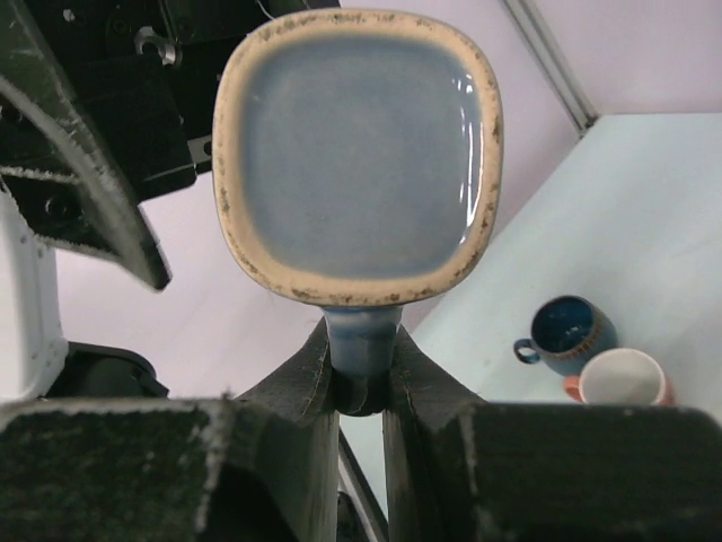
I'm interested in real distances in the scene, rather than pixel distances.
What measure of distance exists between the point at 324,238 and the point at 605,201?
0.654m

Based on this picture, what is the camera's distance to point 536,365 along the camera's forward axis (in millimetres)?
543

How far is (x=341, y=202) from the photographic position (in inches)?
3.20

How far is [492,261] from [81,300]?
24.56 inches

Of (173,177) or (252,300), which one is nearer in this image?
(173,177)

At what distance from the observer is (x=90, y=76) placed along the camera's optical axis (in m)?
0.147

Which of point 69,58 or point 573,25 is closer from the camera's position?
point 69,58

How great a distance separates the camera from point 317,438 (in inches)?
2.57

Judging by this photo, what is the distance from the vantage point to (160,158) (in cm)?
16.6

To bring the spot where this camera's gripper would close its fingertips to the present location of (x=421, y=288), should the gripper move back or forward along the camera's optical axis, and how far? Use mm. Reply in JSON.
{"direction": "back", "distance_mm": 65}

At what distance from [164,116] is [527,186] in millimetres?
770

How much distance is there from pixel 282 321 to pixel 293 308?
0.028 metres

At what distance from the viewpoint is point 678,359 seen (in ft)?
1.422

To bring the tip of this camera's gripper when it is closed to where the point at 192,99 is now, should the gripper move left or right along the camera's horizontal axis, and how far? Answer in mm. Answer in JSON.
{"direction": "left", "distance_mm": 70}

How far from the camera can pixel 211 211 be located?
0.647 m

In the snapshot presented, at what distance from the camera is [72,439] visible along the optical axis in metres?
0.033

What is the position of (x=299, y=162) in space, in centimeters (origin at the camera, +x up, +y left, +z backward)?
(2.0, 1.2, -8.1)

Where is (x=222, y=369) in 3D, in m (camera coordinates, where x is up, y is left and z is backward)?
(-0.160, 0.239, -0.733)

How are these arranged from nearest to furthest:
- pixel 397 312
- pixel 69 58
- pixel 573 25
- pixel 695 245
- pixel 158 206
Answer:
1. pixel 397 312
2. pixel 69 58
3. pixel 695 245
4. pixel 158 206
5. pixel 573 25

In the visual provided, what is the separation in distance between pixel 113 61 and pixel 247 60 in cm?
10.4

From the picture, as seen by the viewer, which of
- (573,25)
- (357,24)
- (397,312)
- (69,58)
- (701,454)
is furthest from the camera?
(573,25)

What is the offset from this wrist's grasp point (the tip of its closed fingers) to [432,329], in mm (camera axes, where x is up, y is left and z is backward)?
(-73, -110, -574)

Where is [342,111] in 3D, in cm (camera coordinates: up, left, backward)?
(2.9, 0.4, -8.0)

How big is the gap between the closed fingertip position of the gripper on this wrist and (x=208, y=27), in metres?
0.125

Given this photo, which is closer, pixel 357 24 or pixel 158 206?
pixel 357 24

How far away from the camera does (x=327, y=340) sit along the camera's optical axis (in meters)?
0.113

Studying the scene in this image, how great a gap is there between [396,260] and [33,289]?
0.977ft
